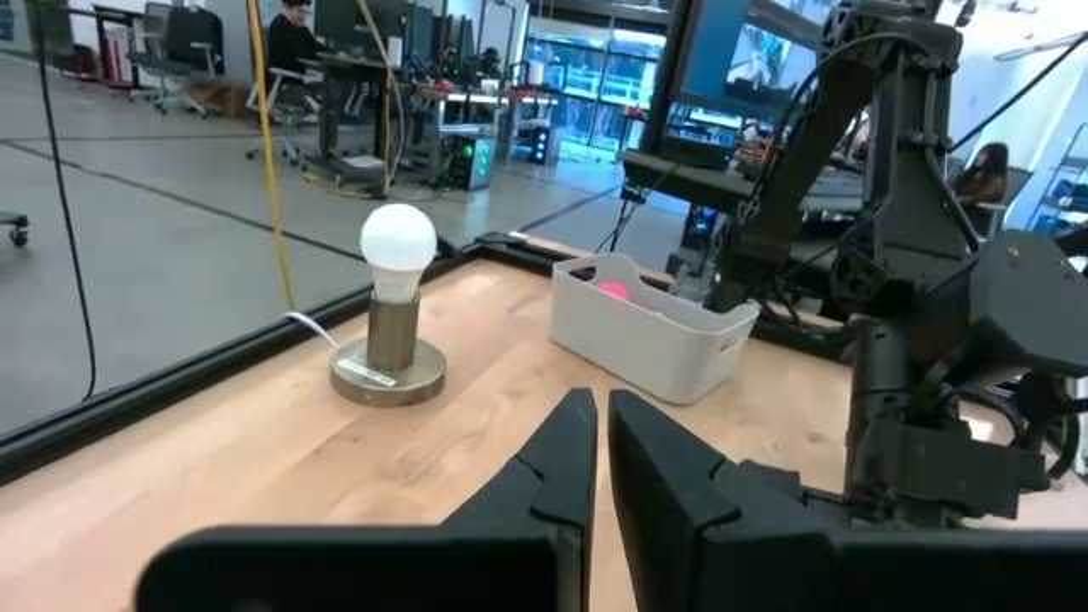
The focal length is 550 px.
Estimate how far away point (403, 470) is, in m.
0.381
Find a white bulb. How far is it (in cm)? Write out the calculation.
Position in the image: (398, 240)
Edges: (398, 204), (398, 301)
Span in pixels = 301 - 204 = 97 px
Actual span: about 7.6 cm
Distance = focal length * actual span / span in pixels = 550 * 7.6 / 97 = 43.1 cm
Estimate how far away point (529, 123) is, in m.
5.090
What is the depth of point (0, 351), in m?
1.719
